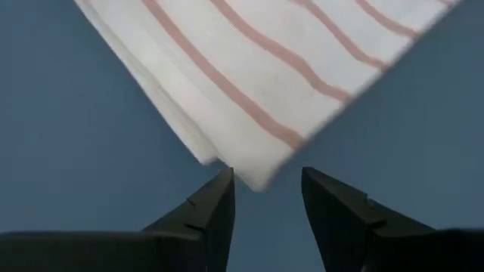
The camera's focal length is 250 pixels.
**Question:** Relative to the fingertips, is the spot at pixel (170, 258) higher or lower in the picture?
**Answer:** lower

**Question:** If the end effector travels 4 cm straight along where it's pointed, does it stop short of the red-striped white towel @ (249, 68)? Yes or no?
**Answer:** yes

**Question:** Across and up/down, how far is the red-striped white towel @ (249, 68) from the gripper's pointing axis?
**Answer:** 0.7 cm left / 4.5 cm up

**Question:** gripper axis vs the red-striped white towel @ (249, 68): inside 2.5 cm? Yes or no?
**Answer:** no

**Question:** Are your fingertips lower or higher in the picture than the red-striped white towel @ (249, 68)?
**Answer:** lower

